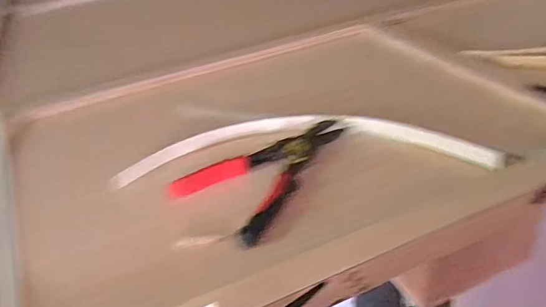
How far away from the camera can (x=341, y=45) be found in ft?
2.72

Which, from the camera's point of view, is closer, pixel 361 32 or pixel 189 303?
pixel 189 303

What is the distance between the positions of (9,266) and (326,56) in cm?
60.7

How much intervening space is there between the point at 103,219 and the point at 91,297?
0.10 metres

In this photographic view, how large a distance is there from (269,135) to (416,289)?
1.837 feet

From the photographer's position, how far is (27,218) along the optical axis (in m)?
0.53

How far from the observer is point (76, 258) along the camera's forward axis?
17.86 inches

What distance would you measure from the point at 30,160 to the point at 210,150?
272mm

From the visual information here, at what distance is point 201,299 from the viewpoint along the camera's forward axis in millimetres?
429

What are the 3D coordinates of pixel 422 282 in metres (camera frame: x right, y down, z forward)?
(0.316, 0.273, 0.937)

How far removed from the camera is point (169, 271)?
44.9 centimetres

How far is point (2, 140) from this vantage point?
0.67m

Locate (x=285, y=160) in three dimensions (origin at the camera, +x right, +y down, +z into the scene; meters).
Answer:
(0.015, 0.008, 0.546)

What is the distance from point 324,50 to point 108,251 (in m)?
0.55

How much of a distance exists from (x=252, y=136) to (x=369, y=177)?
17.5cm

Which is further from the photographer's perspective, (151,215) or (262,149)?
(262,149)

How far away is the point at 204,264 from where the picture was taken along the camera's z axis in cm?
45.5

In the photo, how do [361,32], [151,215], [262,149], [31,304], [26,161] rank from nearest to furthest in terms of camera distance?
[31,304], [151,215], [262,149], [26,161], [361,32]

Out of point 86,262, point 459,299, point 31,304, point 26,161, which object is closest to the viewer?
point 31,304

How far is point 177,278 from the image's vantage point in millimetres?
445

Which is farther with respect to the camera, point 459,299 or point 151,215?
point 459,299

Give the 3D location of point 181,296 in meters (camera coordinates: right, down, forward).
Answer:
(-0.090, 0.140, 0.433)

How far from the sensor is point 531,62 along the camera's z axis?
29.88 inches
